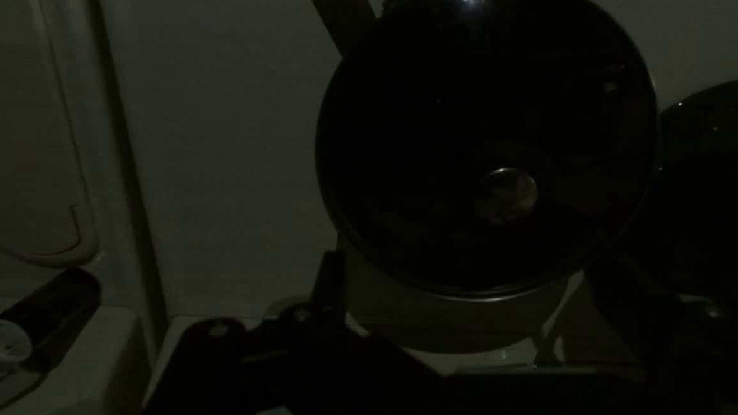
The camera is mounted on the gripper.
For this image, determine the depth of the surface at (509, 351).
Around 45.7 centimetres.
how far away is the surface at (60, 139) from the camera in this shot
Around 40.2 centimetres.
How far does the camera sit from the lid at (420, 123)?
Around 26.1 centimetres.
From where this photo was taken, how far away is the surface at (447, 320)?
Around 45.2 centimetres.
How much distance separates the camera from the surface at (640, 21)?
Around 33.0 centimetres.
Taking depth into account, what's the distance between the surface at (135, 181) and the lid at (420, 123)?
Around 29.4 centimetres.
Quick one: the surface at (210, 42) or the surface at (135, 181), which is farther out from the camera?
The surface at (135, 181).
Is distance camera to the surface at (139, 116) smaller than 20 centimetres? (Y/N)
N.
